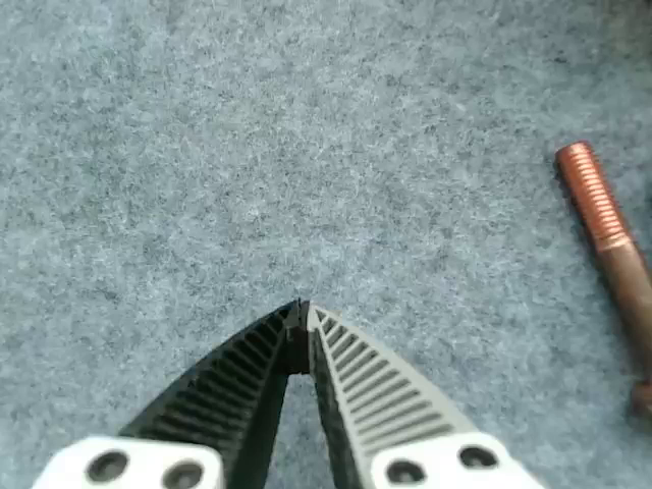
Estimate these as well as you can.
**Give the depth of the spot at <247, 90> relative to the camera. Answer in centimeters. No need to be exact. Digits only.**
15

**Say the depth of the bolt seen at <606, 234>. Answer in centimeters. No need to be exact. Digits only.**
12

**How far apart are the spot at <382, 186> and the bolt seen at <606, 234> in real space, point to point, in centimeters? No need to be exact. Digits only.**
6

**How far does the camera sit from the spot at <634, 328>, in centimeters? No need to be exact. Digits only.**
12

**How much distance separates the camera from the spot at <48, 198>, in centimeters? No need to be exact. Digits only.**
16

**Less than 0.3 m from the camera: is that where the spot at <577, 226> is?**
yes

